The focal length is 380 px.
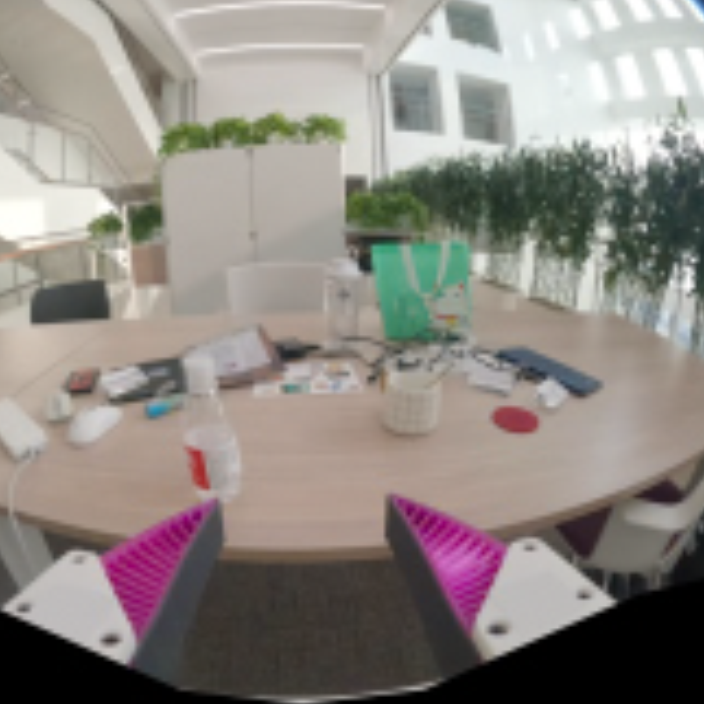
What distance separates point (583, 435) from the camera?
0.552 metres

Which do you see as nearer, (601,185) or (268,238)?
(601,185)

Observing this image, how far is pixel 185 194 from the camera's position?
9.064 ft

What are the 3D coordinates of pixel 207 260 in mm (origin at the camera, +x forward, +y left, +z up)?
(3003, 1202, 785)

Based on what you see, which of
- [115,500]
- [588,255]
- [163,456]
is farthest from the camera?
[588,255]

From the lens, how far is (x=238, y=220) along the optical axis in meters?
2.933

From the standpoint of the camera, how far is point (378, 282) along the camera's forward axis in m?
0.961

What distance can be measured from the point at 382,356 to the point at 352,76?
7988mm

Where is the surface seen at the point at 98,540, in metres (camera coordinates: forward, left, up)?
(0.329, 0.286, -0.221)

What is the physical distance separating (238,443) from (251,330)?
41.1 centimetres

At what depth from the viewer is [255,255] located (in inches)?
120.69

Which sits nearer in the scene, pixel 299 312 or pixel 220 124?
pixel 299 312

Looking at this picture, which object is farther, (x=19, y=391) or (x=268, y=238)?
(x=268, y=238)

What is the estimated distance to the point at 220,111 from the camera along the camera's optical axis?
6.250m

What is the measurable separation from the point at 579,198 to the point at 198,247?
314.6cm

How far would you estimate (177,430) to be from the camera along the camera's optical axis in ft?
1.816

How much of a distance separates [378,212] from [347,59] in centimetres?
587.2

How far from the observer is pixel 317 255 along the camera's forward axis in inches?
124.08

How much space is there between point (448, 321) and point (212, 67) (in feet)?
26.796

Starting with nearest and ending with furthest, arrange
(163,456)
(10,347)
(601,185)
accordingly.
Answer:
(163,456) < (10,347) < (601,185)

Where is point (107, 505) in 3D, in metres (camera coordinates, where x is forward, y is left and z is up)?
(0.371, 0.295, -0.190)

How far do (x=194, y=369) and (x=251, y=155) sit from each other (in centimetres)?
296.2

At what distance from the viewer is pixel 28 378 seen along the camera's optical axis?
0.708 meters
